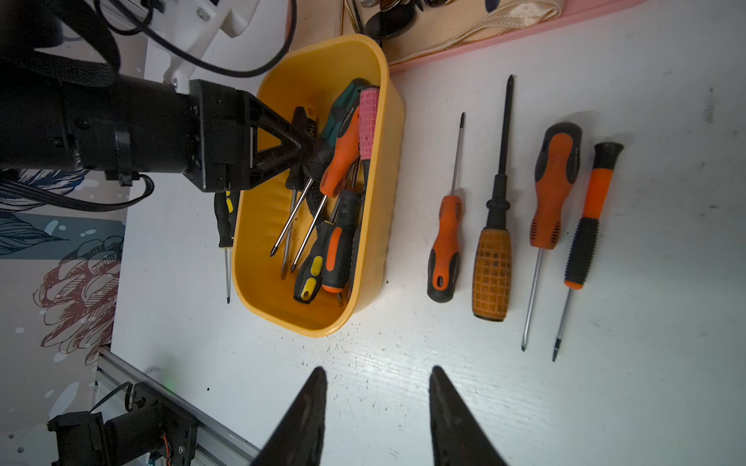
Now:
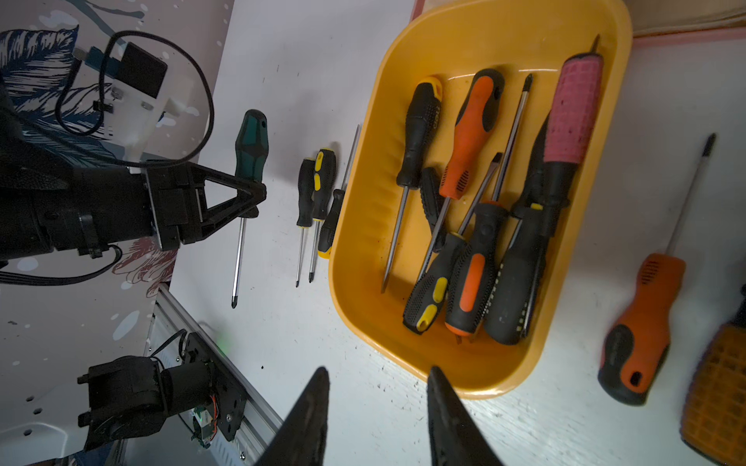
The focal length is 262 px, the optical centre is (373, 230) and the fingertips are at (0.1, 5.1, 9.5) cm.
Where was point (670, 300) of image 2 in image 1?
[454, 224]
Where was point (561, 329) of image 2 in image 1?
[409, 267]
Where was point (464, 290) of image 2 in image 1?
[328, 256]
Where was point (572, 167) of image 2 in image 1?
[369, 162]
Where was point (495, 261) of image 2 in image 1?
[352, 231]
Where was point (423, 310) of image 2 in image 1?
[304, 283]
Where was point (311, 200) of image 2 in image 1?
[228, 222]
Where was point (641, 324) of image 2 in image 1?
[439, 244]
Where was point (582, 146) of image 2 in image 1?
[374, 144]
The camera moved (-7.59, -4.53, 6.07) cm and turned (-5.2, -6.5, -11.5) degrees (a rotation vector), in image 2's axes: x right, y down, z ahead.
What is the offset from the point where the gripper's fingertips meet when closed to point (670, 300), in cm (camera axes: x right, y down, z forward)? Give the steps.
In image 1: (454, 224)
Lens distortion: small
Without the rotation = (454, 224) rotated by (5.2, 6.5, 11.5) degrees = (490, 220)
Disparity in x = 490 − 670 = -180 px
Pixels from centre = 490 − 373 = 117 px
Depth = (focal length × move right − pixels from centre × move ahead) ÷ disparity = (262 × (-7.59) − 117 × 6.07) ÷ (-180) = (-1988.58 − 710.19) ÷ (-180) = -2698.77 ÷ (-180) = 15.0 cm
Right of the camera ≈ 17.1 cm
Down from the camera ≈ 3.8 cm
Offset = (right, down, depth) − fingertips = (17.1, 3.8, 15.0) − (0.1, 5.1, 9.5) = (17.0, -1.3, 5.5) cm
If I closed now, would that point be between the fingertips? no
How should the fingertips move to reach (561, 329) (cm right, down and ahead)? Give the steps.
In image 1: (409, 267)
Lens distortion: small
Without the rotation = (409, 267) rotated by (5.2, 6.5, 11.5) degrees = (433, 253)
Disparity in x = 433 − 561 = -128 px
Pixels from centre = 433 − 373 = 60 px
Depth = (focal length × move right − pixels from centre × move ahead) ÷ disparity = (262 × (-7.59) − 60 × 6.07) ÷ (-128) = (-1988.58 − 364.2) ÷ (-128) = -2352.78 ÷ (-128) = 18.4 cm
Right of the camera ≈ 13.3 cm
Down from the camera ≈ 6.5 cm
Offset = (right, down, depth) − fingertips = (13.3, 6.5, 18.4) − (0.1, 5.1, 9.5) = (13.2, 1.4, 8.9) cm
If I closed now, would that point be between the fingertips? no
